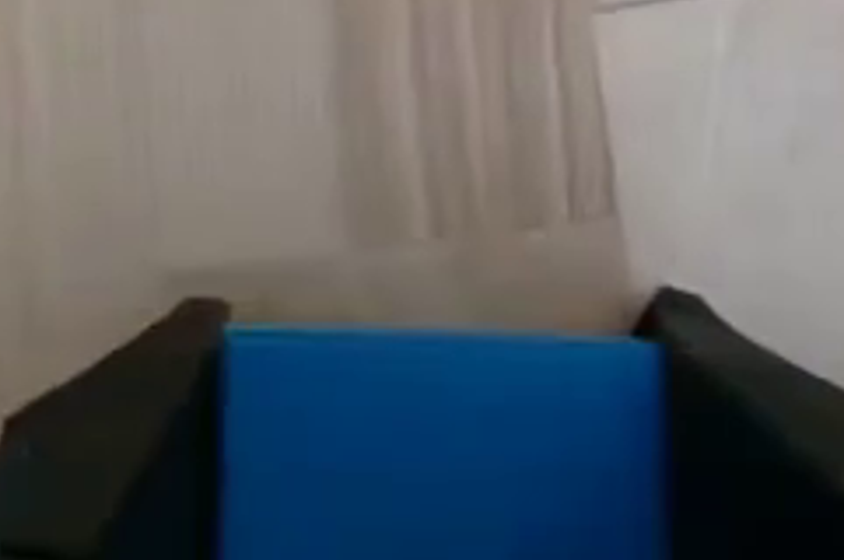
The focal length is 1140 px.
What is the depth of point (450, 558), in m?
0.08
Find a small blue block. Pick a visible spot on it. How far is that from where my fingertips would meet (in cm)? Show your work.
Where the fingertips would meet: at (447, 338), depth ≈ 10.9 cm
Small blue block: at (443, 456), depth ≈ 8.5 cm
Ahead = object depth - fingertip depth = 8.5 - 10.9 = -2.4 cm
Right of the fingertips ≈ -0.3 cm
Down from the fingertips ≈ 0.5 cm
Straight-line distance = √(ahead² + right² + down²) = √((-2.4)² + (-0.3)² + 0.5²) = 2.5 cm
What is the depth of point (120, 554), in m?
0.06
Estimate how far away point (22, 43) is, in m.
0.10
